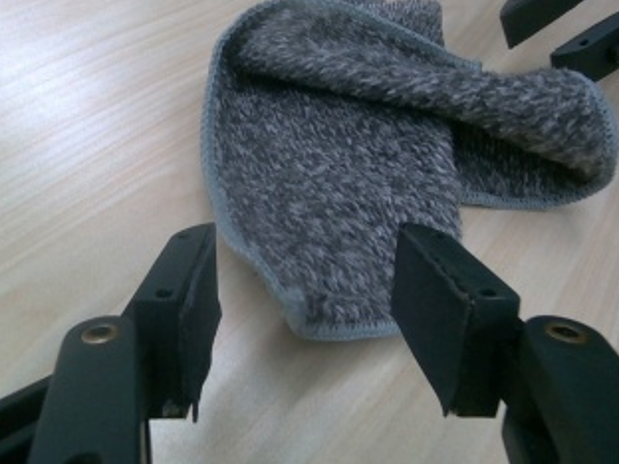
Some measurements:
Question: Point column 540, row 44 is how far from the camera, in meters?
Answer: 0.292 m

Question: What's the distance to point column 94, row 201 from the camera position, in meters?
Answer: 0.170 m

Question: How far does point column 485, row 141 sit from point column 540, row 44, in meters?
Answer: 0.145 m

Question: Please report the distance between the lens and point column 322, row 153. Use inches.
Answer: 7.0 in

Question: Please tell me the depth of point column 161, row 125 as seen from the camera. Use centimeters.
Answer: 20.2 cm

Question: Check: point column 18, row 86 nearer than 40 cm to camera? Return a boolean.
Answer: True

